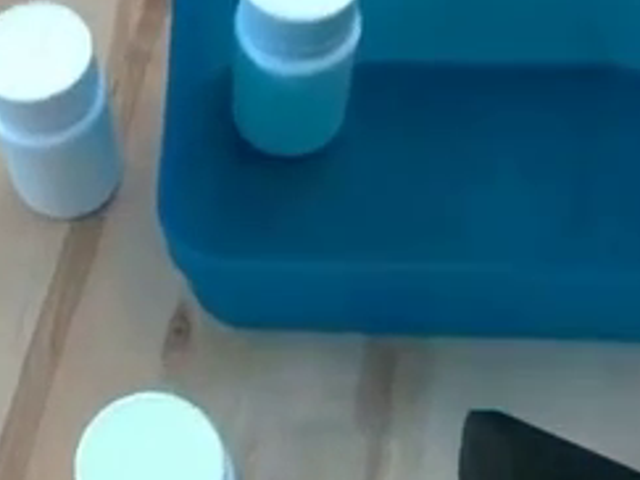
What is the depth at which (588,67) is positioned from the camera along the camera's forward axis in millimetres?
345

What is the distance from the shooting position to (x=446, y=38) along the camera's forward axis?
33.0cm

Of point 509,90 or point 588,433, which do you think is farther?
point 509,90

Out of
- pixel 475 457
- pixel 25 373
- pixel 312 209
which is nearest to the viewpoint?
pixel 475 457

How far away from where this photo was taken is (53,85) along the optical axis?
249 millimetres

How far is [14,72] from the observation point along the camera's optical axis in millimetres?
249

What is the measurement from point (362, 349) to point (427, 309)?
42mm

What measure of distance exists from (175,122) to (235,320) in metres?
0.07

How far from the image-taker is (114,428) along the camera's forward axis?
0.20m

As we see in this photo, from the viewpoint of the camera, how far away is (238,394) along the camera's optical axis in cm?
28.8

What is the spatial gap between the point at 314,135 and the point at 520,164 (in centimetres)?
8.0

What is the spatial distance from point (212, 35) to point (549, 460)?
0.23 metres

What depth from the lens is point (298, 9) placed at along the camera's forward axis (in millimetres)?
264

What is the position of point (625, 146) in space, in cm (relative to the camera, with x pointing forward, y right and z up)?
(34.8, 11.0, 3.4)

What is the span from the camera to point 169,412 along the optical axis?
209 millimetres

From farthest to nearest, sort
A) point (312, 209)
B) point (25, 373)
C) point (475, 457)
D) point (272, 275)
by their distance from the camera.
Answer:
point (312, 209)
point (25, 373)
point (272, 275)
point (475, 457)

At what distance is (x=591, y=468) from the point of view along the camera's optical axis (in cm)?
9.2

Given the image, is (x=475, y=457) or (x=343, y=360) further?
(x=343, y=360)

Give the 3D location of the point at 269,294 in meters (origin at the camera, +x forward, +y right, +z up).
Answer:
(0.250, -0.015, -0.016)

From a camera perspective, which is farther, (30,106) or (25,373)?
(25,373)

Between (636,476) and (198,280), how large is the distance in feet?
0.55

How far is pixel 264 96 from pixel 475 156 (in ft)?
0.30

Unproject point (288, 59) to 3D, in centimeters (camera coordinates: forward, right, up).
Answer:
(27.4, -1.1, 5.6)
